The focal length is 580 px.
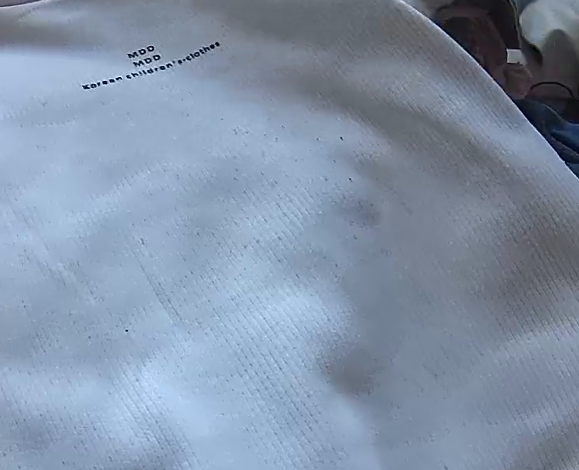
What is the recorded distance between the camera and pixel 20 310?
0.606 feet

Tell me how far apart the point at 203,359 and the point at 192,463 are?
40mm

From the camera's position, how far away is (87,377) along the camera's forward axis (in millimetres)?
179

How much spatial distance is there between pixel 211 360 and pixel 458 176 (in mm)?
129

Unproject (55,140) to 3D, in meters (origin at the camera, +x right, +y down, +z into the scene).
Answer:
(-0.102, -0.045, 0.244)

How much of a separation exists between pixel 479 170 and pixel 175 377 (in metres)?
0.152

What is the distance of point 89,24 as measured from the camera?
0.298 meters

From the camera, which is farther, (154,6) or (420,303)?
(154,6)

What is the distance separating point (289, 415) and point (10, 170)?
0.152 metres

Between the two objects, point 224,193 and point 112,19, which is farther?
point 112,19

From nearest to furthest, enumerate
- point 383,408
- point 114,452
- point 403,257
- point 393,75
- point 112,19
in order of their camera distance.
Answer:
point 114,452 < point 383,408 < point 403,257 < point 393,75 < point 112,19

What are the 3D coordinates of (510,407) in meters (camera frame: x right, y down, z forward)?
(0.087, 0.061, 0.206)

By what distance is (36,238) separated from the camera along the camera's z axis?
0.681ft

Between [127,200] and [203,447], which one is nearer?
[203,447]

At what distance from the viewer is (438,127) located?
0.822 ft

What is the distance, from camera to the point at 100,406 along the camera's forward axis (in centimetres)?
17.2

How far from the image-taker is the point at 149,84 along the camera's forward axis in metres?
0.274

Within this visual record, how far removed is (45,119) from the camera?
0.251 m

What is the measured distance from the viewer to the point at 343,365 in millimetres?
209

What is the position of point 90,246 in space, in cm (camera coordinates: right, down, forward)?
(-7.5, 0.3, 21.3)

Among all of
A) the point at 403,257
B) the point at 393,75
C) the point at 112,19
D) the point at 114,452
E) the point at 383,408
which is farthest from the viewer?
the point at 112,19

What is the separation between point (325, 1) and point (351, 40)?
0.077ft
